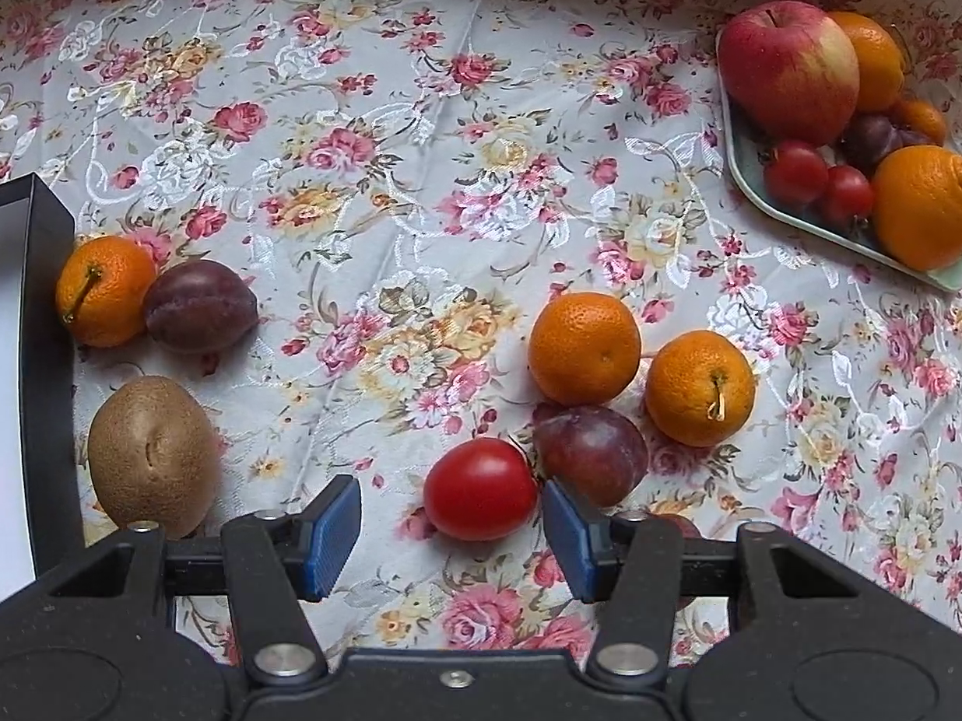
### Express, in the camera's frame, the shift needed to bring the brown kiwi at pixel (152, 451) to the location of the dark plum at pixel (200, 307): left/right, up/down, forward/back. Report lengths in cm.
Right by 0.0 centimeters, then up by 4.3 centimeters, then forward by 3.4 centimeters

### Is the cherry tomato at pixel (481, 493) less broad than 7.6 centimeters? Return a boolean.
True

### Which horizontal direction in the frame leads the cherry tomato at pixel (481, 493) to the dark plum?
Left

